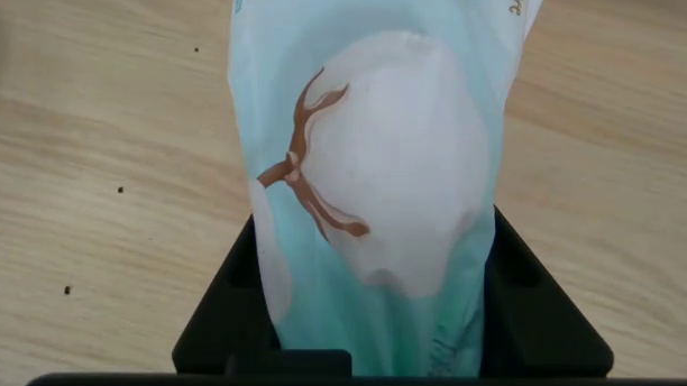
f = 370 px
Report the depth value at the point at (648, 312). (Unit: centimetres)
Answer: around 22.9 centimeters
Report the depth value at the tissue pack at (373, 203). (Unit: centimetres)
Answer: around 6.9 centimeters
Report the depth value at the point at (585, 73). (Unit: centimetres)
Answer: around 29.9 centimeters
